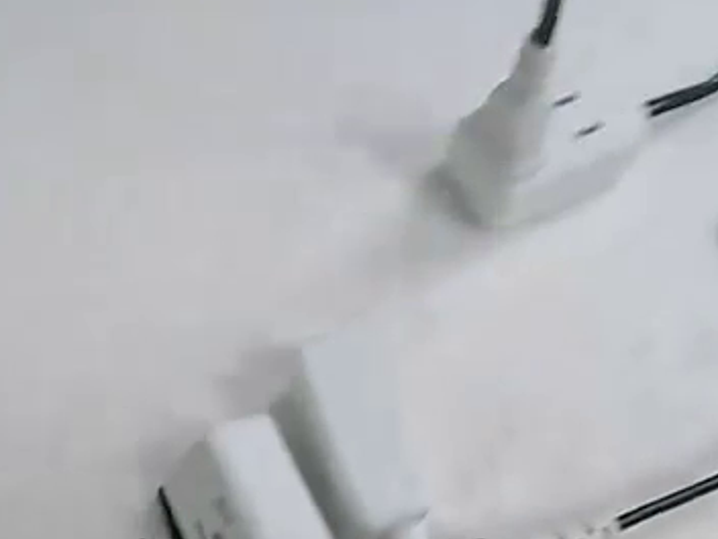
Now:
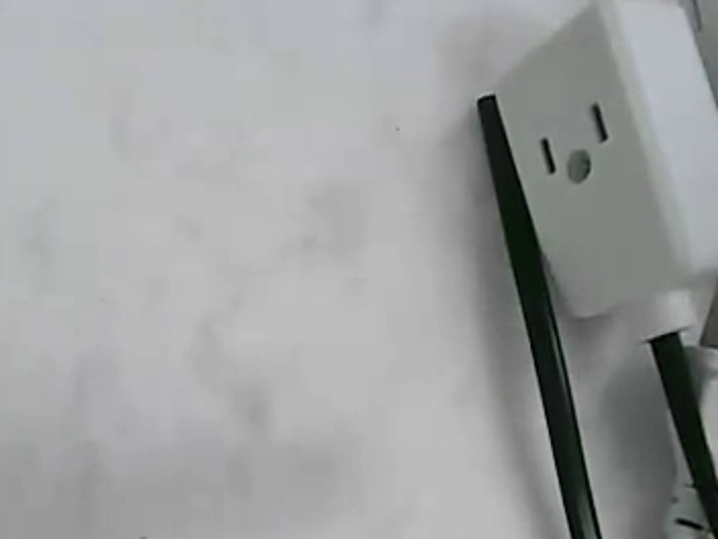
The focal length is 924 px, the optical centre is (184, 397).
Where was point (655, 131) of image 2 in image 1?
[254, 517]
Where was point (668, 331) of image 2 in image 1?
out of view
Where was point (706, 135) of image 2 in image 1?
[295, 510]
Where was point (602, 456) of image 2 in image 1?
out of view
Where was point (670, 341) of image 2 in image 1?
out of view
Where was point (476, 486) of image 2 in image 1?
out of view
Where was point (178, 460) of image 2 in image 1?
out of view
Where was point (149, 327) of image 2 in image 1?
out of view
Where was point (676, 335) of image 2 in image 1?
out of view
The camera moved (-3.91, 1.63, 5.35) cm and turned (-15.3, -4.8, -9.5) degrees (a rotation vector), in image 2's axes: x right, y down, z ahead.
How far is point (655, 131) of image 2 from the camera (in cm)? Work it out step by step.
In image 1: (254, 517)
Lens distortion: small
Corrected for the turn = (254, 517) rotated by (15.3, 4.8, 9.5) degrees = (332, 286)
Disparity in x = 332 - 655 = -323 px
Pixels from centre = 332 - 184 = 148 px
Depth = (focal length * move right - pixels from centre * move ahead) / disparity = (924 * (-3.91) - 148 * 5.35) / (-323) = (-3612.84 - 791.8) / (-323) = -4404.64 / (-323) = 13.6 cm
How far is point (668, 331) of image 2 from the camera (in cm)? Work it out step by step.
In image 1: out of view, so can't triangulate
Depth by eye: about 14.5 cm
